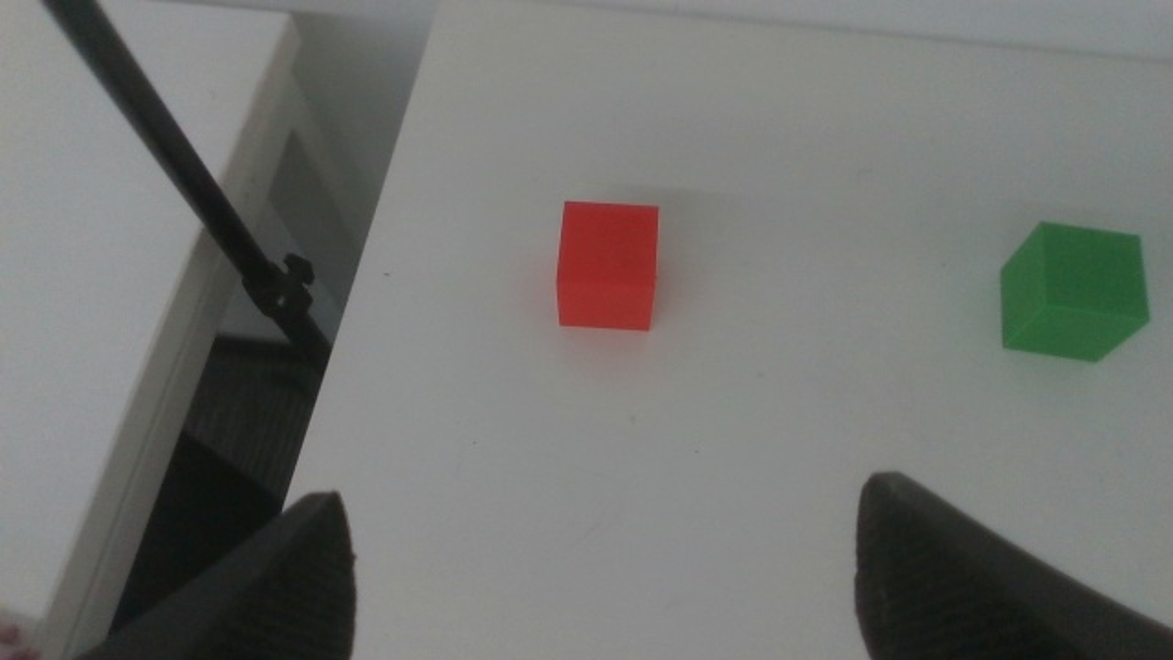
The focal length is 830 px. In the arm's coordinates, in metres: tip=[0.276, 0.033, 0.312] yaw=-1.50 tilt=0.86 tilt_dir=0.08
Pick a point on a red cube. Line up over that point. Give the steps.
Red cube: at (605, 266)
Where the gripper would land: below the picture
Gap right in the picture ≈ 0.001 m
Gap up in the picture ≈ 0.189 m
Picture right, in the arm's axes = (cos(yaw), sin(yaw)) = (cos(-1.50), sin(-1.50)) = (0.071, -0.997)
Picture up, in the arm's axes = (-sin(yaw), cos(yaw)) = (0.997, 0.071)
Move = gap right × picture right + gap up × picture up = 0.001 × (0.071, -0.997) + 0.189 × (0.997, 0.071) = (0.189, 0.012) m
Target = tip + move = (0.276, 0.033) + (0.189, 0.012) = (0.465, 0.045) m
Length of the move = √(0.189² + 0.012²) = 0.189 m
Already lined up (within 0.02 m)? 0.189 ≥ 0.02, so no
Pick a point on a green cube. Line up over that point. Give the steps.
Green cube: at (1073, 290)
Where the gripper would land: below the picture
Gap right in the picture ≈ 0.230 m
Gap up in the picture ≈ 0.167 m
Picture right, in the arm's axes = (cos(yaw), sin(yaw)) = (cos(-1.50), sin(-1.50)) = (0.071, -0.997)
Picture up, in the arm's axes = (-sin(yaw), cos(yaw)) = (0.997, 0.071)
Move = gap right × picture right + gap up × picture up = 0.230 × (0.071, -0.997) + 0.167 × (0.997, 0.071) = (0.183, -0.217) m
Target = tip + move = (0.276, 0.033) + (0.183, -0.217) = (0.459, -0.184) m
Length of the move = √(0.183² + (-0.217)²) = 0.284 m
Already lined up (within 0.02 m)? 0.284 ≥ 0.02, so no
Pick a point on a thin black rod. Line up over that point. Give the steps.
Thin black rod: at (186, 167)
Where the gripper would land: below the picture
Gap right in the picture ≈ -0.201 m
Gap up in the picture ≈ 0.238 m
Picture right, in the arm's axes = (cos(yaw), sin(yaw)) = (cos(-1.50), sin(-1.50)) = (0.071, -0.997)
Picture up, in the arm's axes = (-sin(yaw), cos(yaw)) = (0.997, 0.071)
Move = gap right × picture right + gap up × picture up = -0.201 × (0.071, -0.997) + 0.238 × (0.997, 0.071) = (0.223, 0.217) m
Target = tip + move = (0.276, 0.033) + (0.223, 0.217) = (0.499, 0.250) m
Length of the move = √(0.223² + 0.217²) = 0.311 m
Already lined up (within 0.02 m)? 0.311 ≥ 0.02, so no
